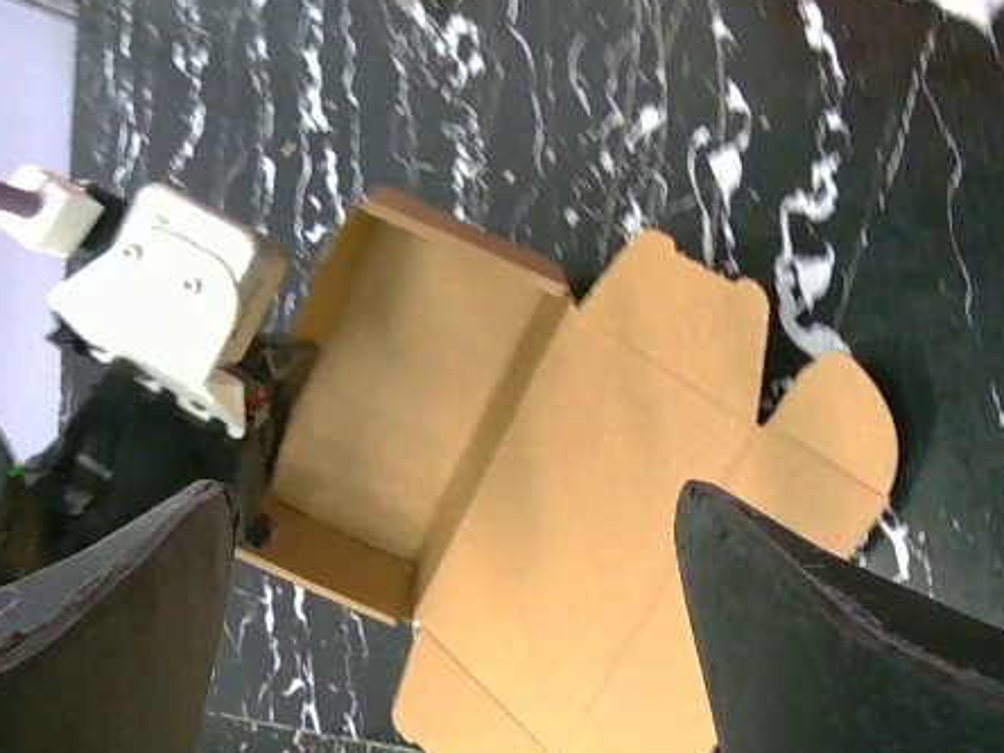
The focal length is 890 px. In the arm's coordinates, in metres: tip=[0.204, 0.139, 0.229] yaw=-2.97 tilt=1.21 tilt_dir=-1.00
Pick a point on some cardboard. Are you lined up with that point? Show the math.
Cardboard: at (496, 442)
Spot straight below the gripper: (922, 525)
Offset right in the picture: about -0.175 m
Offset up in the picture: about 0.043 m
Picture right, in the arm's axes = (cos(yaw), sin(yaw)) = (cos(-2.97), sin(-2.97)) = (-0.985, -0.171)
Picture up, in the arm's axes = (-sin(yaw), cos(yaw)) = (0.171, -0.985)
Move = offset right * picture right + offset up * picture up = -0.175 * (-0.985, -0.171) + 0.043 * (0.171, -0.985) = (0.180, -0.012) m
Goal = tip + move = (0.204, 0.139) + (0.180, -0.012) = (0.384, 0.127) m
Length of the move = sqrt(0.180^2 + (-0.012)^2) = 0.180 m
Lined up (within 0.02 m)? 0.180 >= 0.02, so no
